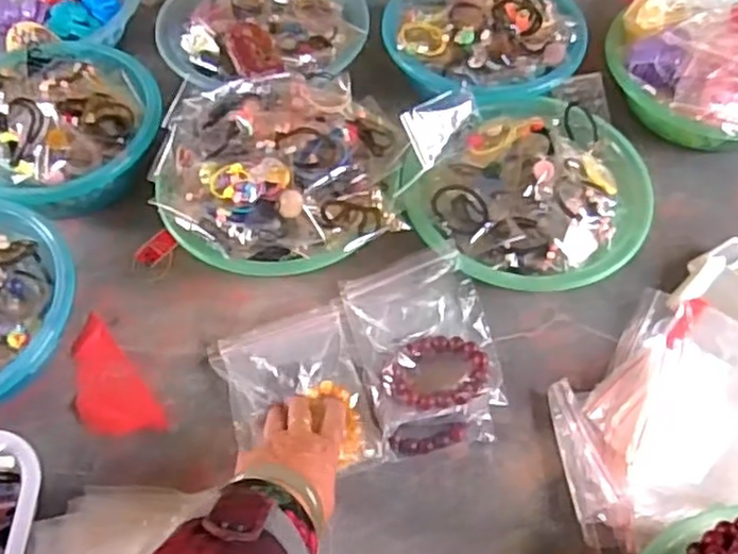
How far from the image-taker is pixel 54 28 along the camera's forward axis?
3.017ft

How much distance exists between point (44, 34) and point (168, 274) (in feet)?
1.234

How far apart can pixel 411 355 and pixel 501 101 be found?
0.311 meters

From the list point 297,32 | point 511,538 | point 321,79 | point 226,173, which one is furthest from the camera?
point 297,32

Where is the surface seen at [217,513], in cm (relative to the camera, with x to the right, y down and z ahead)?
(-9.0, 14.1, 42.8)

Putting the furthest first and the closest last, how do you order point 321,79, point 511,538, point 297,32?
point 297,32
point 321,79
point 511,538

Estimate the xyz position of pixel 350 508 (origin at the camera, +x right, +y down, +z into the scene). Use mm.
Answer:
(-16, 204, 632)

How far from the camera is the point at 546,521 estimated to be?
0.624m

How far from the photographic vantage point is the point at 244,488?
468 mm

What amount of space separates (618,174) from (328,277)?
1.018 ft

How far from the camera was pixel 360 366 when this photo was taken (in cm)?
67.9

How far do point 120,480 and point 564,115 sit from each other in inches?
22.55

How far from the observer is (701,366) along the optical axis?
67.1cm

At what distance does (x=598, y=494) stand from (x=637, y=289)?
0.215 metres

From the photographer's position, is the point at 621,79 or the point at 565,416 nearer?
the point at 565,416

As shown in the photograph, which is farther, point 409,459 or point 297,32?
point 297,32

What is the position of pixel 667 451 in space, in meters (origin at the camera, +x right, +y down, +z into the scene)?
(0.258, 0.152, 0.629)

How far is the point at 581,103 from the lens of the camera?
0.780 meters

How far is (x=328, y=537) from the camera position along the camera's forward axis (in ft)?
2.026

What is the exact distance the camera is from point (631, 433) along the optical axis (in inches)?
24.87

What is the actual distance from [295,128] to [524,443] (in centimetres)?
37.4

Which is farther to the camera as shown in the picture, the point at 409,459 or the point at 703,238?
the point at 703,238

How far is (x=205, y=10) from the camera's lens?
2.820 feet
